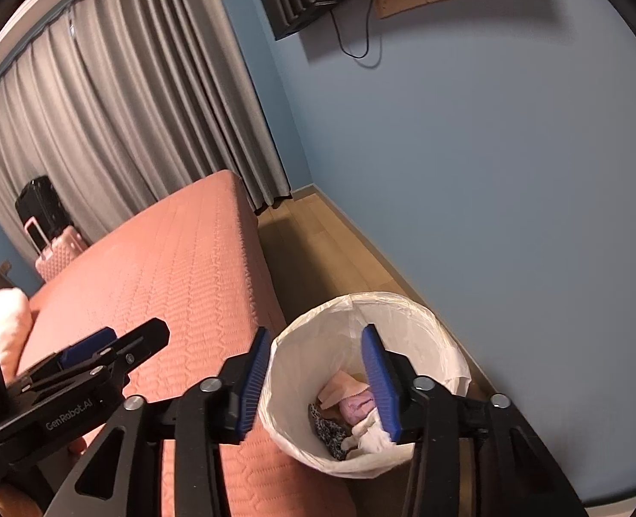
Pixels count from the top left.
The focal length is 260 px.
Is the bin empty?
No, there are cloths in it.
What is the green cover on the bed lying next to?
The bed cover is pink, not green; it is beside the bin.
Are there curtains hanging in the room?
Yes, grey ones.
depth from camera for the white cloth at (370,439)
0.332 m
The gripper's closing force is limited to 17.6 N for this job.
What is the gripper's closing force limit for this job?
17.6 N
